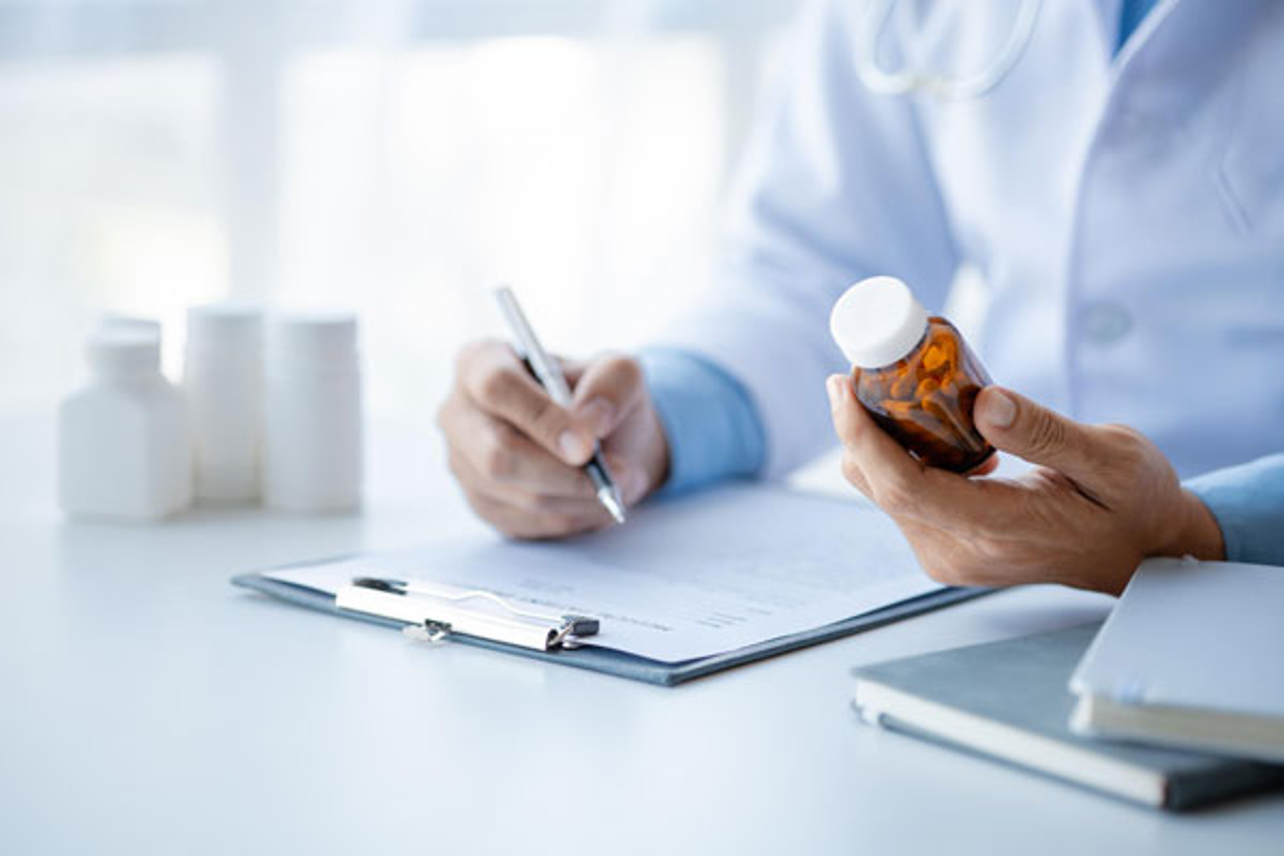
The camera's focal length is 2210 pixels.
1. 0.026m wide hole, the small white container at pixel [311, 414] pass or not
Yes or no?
No.
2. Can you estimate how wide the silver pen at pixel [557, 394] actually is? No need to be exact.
It's about 0.01m across.
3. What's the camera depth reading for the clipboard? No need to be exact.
That's 0.89m.
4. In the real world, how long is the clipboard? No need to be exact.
About 0.30m.
